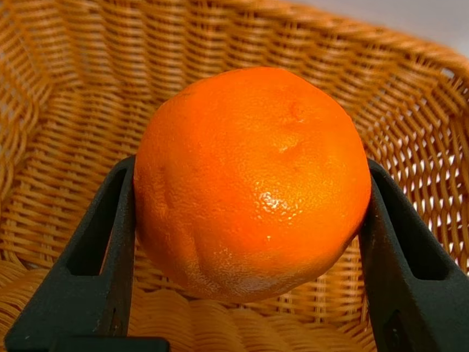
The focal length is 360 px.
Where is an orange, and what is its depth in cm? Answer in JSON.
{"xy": [253, 180], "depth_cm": 8.3}
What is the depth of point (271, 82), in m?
0.098
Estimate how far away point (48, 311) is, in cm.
7.0
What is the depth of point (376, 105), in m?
0.230
